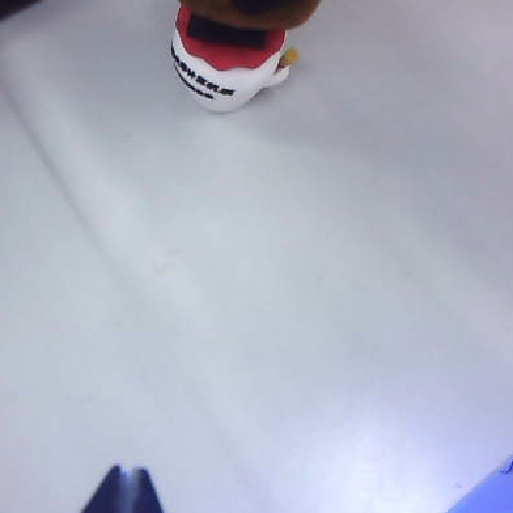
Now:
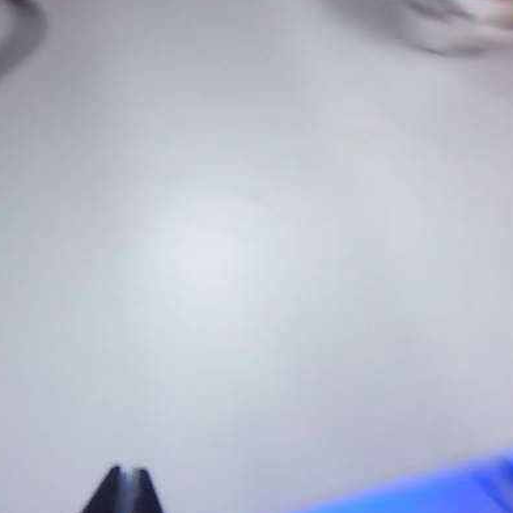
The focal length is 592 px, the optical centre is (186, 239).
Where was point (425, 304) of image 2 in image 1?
[263, 452]
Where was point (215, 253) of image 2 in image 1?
[54, 484]
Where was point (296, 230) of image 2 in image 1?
[128, 419]
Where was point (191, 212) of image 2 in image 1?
[22, 445]
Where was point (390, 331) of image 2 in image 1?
[234, 500]
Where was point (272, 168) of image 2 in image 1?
[92, 349]
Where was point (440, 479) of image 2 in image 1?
out of view
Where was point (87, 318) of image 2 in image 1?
out of view
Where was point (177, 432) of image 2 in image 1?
out of view
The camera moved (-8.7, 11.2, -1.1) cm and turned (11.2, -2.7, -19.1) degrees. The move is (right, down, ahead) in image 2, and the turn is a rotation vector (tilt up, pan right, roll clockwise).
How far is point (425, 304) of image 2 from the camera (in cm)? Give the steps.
Same point in image 1: (263, 452)
Lens distortion: small
Without the rotation = (263, 452) rotated by (-11.2, 2.7, 19.1) degrees = (198, 614)
Disparity in y = 614 - 304 = 310 px
Pixels from centre = 614 - 239 = 375 px
Depth = (focal length * move down - pixels from centre * move ahead) / disparity = (592 * 11.2 - 375 * (-1.1)) / 310 = (6630.4 - (-412.5)) / 310 = 7042.9 / 310 = 22.7 cm
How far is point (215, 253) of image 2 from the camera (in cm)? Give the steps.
Same point in image 1: (54, 484)
Lens distortion: small
Without the rotation = (54, 484) rotated by (-11.2, 2.7, 19.1) degrees = (-28, 567)
Disparity in y = 567 - 253 = 314 px
Pixels from centre = 567 - 239 = 328 px
Depth = (focal length * move down - pixels from centre * move ahead) / disparity = (592 * 11.2 - 328 * (-1.1)) / 314 = (6630.4 - (-360.8)) / 314 = 6991.2 / 314 = 22.3 cm
